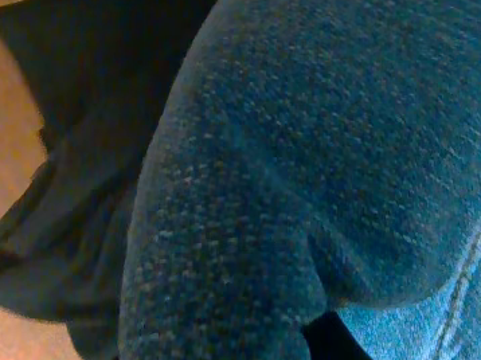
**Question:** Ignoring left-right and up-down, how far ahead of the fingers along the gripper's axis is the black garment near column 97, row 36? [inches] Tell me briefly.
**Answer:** That'd be 8.0 inches.

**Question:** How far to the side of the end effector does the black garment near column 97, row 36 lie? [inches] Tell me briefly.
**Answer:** From here, 3.7 inches to the left.

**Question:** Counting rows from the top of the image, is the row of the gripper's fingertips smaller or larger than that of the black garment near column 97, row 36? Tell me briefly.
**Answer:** The row number is larger for the gripper's fingertips.

